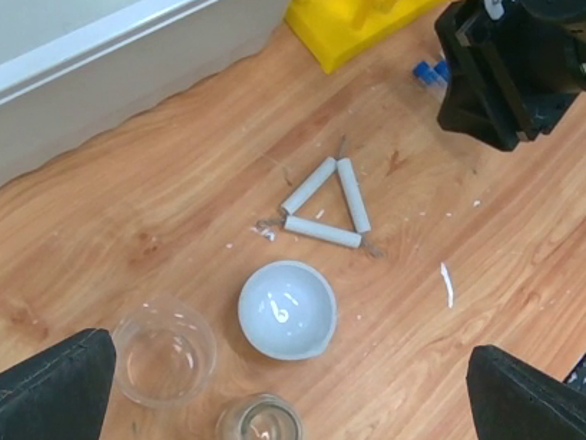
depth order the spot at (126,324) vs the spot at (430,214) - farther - the spot at (430,214)
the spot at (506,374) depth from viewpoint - 4.7 inches
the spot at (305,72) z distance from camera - 19.1 inches
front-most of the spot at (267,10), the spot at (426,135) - the spot at (267,10)
